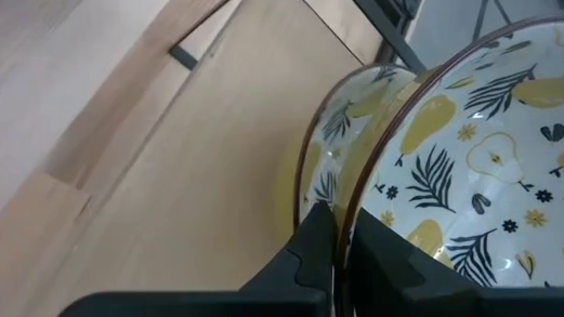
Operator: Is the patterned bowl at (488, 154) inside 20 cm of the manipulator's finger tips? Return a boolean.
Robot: True
